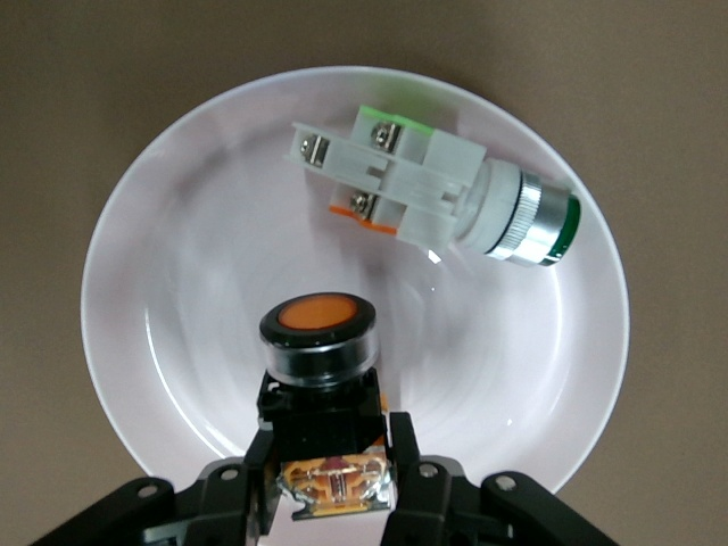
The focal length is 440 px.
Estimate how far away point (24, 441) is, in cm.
18.6
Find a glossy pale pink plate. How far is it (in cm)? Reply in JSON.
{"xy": [160, 296], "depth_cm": 16.1}
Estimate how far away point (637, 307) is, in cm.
15.9
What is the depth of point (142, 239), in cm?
15.0
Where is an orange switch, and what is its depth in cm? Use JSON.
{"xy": [317, 341], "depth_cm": 12.2}
